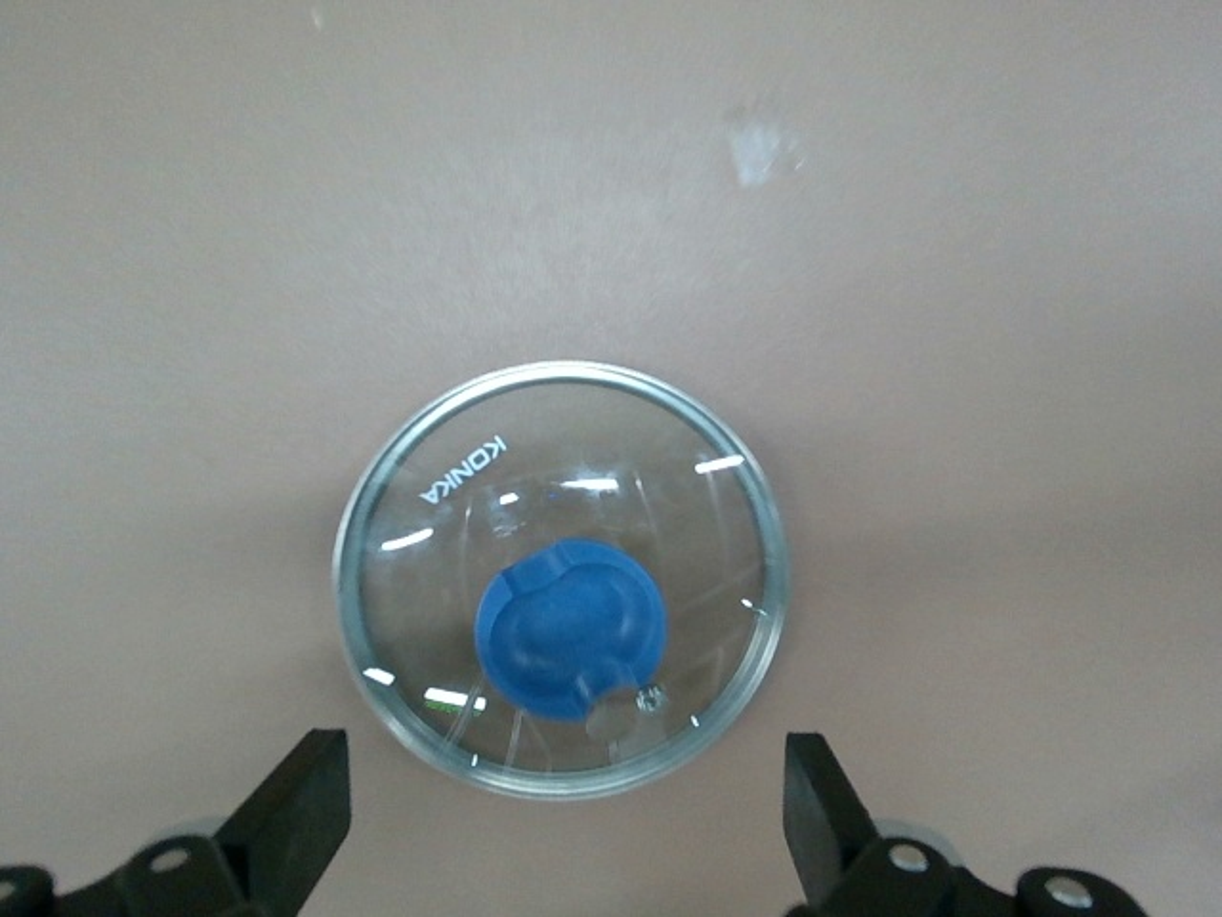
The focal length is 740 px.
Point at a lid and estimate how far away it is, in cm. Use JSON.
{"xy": [562, 562], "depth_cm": 23.9}
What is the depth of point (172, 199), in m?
0.26
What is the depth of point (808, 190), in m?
0.28
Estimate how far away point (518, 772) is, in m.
0.29
